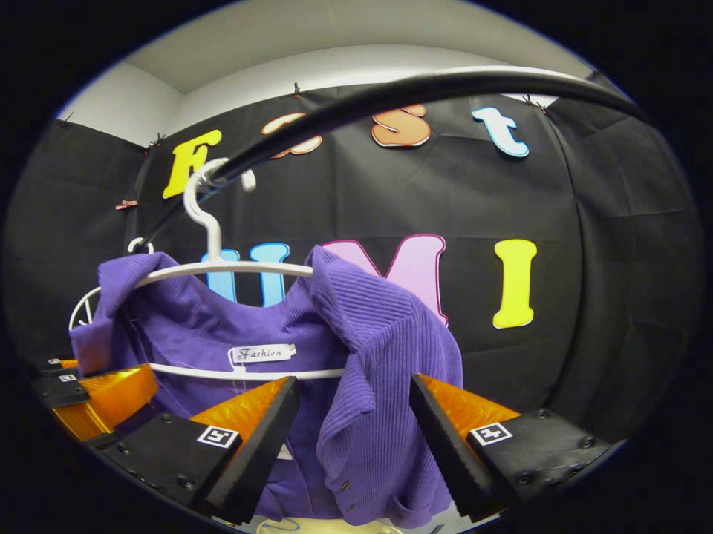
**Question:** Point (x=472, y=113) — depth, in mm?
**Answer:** 639 millimetres

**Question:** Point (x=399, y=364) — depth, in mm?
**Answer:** 151 millimetres

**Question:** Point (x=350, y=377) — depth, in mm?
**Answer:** 137 millimetres

